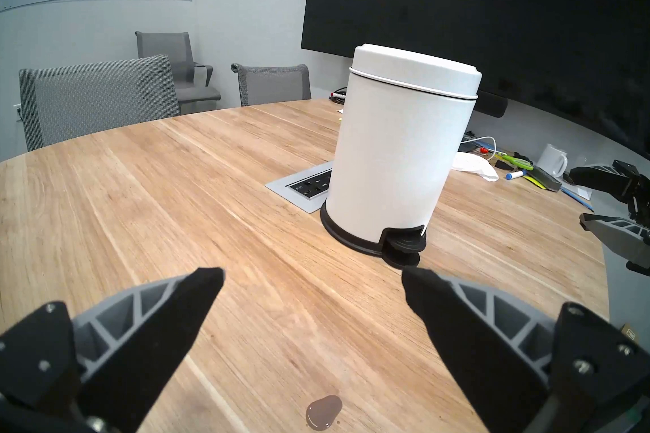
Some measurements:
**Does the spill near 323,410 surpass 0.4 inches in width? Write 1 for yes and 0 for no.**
1

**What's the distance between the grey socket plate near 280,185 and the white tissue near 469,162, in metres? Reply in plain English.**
The distance from the grey socket plate near 280,185 to the white tissue near 469,162 is 0.567 metres.

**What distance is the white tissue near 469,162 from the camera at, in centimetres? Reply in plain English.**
The white tissue near 469,162 lies at roughly 76.7 centimetres from the camera.

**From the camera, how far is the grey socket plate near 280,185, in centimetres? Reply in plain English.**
Looking through the camera, the grey socket plate near 280,185 is about 53.8 centimetres away.

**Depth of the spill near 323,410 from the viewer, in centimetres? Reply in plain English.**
The z-distance from the camera to the spill near 323,410 is 21.8 centimetres.

